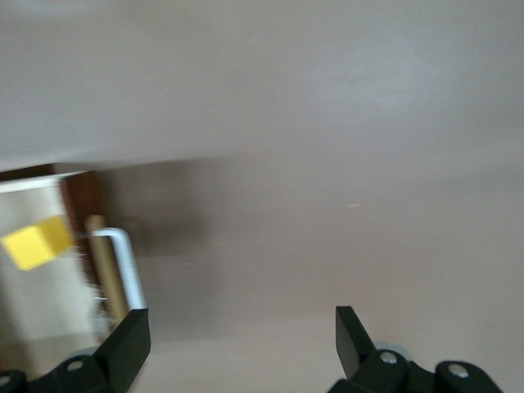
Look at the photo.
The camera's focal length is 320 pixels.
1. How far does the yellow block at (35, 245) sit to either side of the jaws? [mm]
left by 270mm
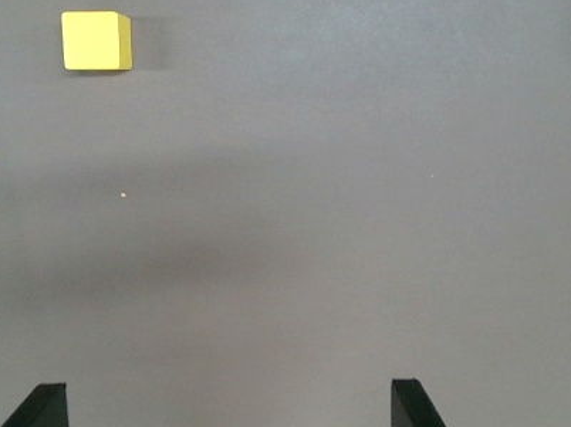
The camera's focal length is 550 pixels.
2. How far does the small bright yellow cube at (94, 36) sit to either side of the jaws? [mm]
left by 136mm
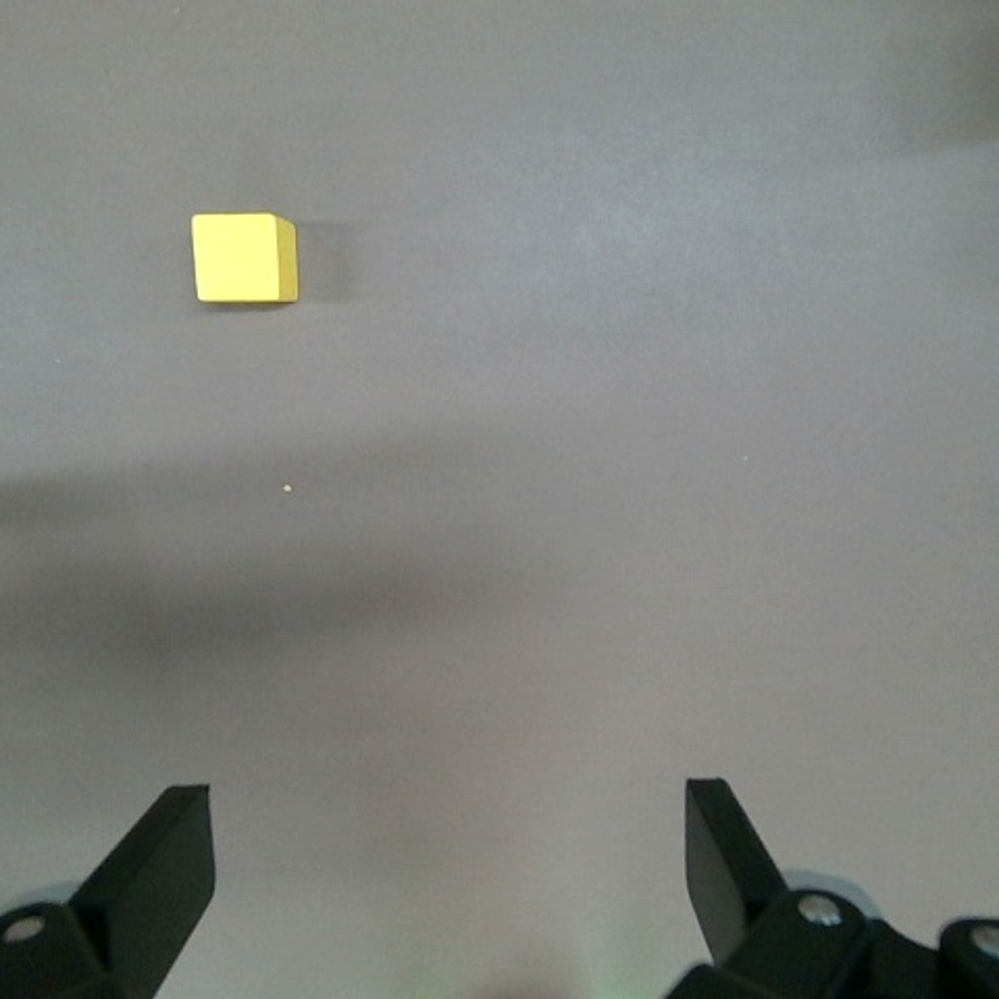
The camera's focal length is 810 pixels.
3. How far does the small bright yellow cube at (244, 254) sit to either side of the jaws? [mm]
left by 137mm
